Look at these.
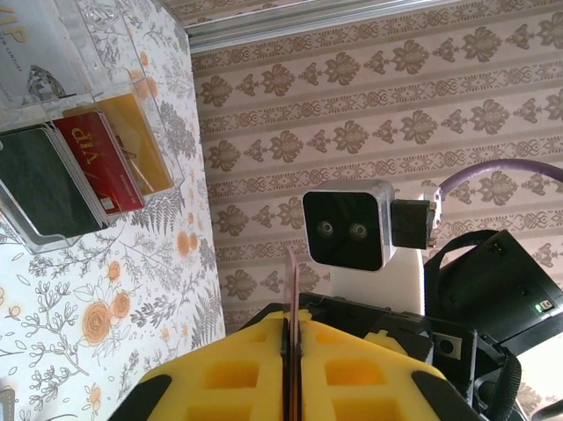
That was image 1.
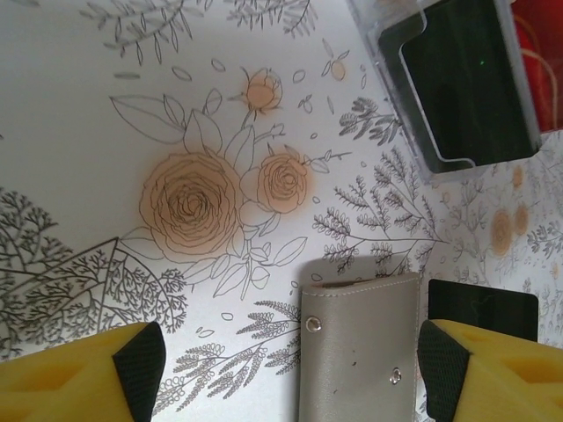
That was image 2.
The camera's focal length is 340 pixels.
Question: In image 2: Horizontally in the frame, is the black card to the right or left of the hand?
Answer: right

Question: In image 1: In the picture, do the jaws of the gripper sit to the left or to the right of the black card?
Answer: right

